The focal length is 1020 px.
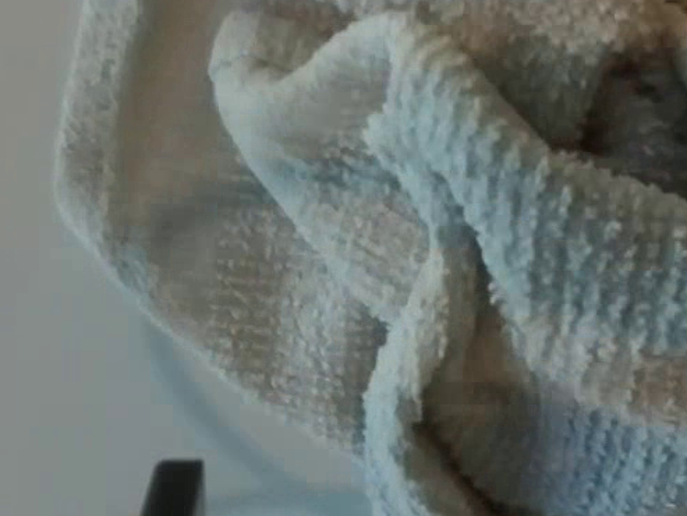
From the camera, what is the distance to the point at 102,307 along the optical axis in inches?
11.51

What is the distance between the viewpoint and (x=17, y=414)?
0.32 meters

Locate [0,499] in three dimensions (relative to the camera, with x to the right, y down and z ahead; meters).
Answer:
(-0.115, 0.081, 0.331)

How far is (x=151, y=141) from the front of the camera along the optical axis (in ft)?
0.80

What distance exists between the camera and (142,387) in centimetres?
30.4

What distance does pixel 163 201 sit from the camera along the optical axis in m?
0.25

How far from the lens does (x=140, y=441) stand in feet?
1.03

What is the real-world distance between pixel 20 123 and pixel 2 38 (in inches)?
0.88

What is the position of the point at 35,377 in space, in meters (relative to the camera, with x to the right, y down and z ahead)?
(-0.095, 0.037, 0.307)

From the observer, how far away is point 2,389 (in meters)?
0.31

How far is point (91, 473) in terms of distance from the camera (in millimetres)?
322

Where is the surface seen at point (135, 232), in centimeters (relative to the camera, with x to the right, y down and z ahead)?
(-5.1, -0.6, 24.8)

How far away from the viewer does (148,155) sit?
0.24 m
